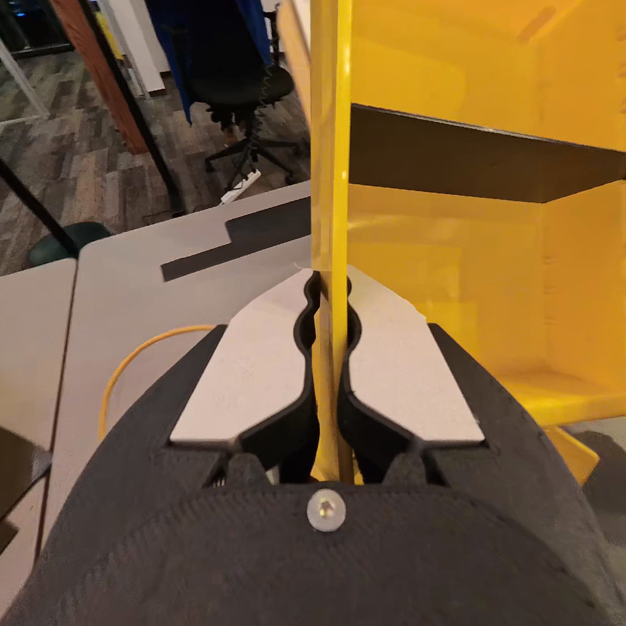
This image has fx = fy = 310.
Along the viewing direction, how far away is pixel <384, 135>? 137 mm
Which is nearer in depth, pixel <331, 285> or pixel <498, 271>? pixel <331, 285>
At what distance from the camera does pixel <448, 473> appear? 58 mm
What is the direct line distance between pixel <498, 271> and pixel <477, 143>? 97 mm
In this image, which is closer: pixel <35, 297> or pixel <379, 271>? pixel <379, 271>
